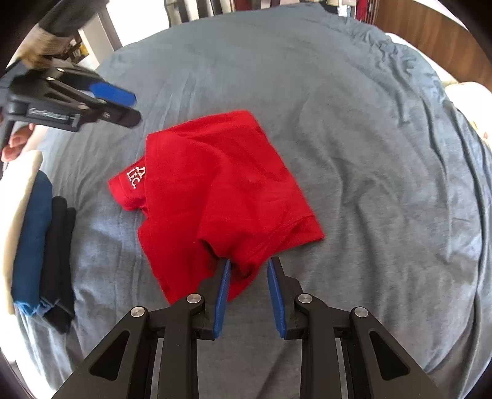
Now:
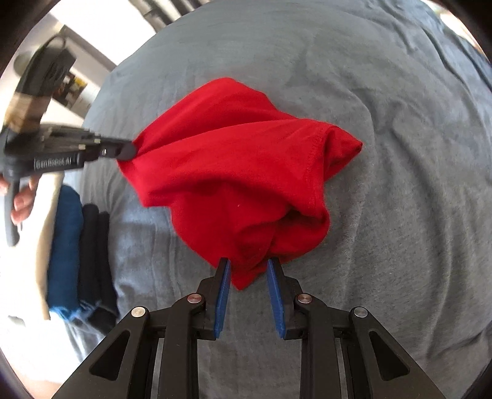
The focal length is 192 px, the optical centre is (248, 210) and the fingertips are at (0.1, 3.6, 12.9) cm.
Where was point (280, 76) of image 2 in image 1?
[270, 124]
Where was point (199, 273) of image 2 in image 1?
[160, 299]
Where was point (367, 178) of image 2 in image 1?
[322, 250]
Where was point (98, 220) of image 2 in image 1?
[65, 216]
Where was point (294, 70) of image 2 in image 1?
[285, 122]
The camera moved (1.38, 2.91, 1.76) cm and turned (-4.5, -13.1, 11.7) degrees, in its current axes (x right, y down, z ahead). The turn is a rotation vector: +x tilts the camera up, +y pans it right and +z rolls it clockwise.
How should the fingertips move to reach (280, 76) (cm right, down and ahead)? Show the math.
Same point in image 1: (270, 124)
Lens distortion: too large to triangulate
Estimated depth ≈ 17.6 cm
Right of the camera ≈ 3.6 cm
Down from the camera ≈ -15.2 cm
Offset = (right, down, depth) - fingertips = (3.6, -15.2, 17.6) - (0.1, 3.6, 12.9) = (3.5, -18.8, 4.7) cm
Between the fingers? no
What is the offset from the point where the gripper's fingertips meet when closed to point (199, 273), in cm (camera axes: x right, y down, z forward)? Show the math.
Same point in image 1: (160, 299)
Lens distortion: too large to triangulate
Estimated depth ≈ 16.2 cm
Right of the camera ≈ -4.4 cm
Down from the camera ≈ 5.7 cm
Offset = (right, down, depth) - fingertips = (-4.4, 5.7, 16.2) - (0.1, 3.6, 12.9) = (-4.5, 2.1, 3.3) cm
Between the fingers? no
